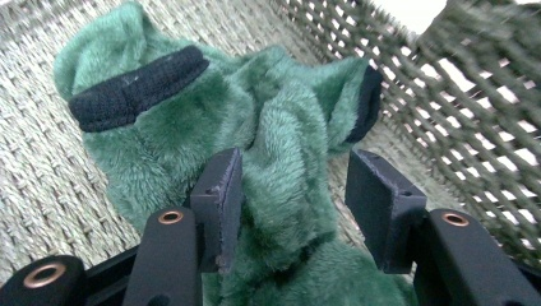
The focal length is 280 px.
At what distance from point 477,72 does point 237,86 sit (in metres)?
0.110

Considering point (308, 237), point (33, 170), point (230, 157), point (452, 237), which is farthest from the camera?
point (33, 170)

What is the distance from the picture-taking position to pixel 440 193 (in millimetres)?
174

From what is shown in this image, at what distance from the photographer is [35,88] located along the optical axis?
19.6cm

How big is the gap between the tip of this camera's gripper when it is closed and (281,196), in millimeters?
16

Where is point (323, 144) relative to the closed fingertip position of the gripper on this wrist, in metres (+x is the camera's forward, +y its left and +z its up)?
(0.029, -0.017, 0.012)

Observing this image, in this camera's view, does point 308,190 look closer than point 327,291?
No

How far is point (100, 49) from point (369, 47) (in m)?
0.158

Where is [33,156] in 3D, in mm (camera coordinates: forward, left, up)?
(181, 156, -2)

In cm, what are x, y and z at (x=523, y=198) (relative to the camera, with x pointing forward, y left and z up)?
(13.2, -12.1, -2.2)

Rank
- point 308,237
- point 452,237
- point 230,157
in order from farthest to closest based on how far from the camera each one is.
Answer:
1. point 308,237
2. point 230,157
3. point 452,237

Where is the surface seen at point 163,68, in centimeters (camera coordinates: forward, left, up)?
(10.6, 4.1, 3.3)

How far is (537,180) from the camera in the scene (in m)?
0.120

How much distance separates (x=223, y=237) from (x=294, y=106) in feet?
0.284

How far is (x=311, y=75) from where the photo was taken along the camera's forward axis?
6.06 inches

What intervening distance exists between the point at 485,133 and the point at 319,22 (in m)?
0.116

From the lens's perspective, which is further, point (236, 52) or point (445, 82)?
point (236, 52)

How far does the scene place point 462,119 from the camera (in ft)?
0.437

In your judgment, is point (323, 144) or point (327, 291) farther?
point (323, 144)

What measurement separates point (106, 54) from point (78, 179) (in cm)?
8.1

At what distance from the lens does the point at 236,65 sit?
0.186 metres

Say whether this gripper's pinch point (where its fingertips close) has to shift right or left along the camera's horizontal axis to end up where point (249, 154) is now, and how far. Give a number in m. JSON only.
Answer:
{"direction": "left", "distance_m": 0.020}

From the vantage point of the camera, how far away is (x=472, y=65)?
11.1 cm

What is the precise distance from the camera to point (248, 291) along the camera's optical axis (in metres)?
0.123

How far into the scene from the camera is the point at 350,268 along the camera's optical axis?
0.104m

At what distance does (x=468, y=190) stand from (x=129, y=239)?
204mm

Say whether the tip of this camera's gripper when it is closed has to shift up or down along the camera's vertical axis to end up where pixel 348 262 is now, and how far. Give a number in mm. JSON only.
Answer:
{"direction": "down", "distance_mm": 33}
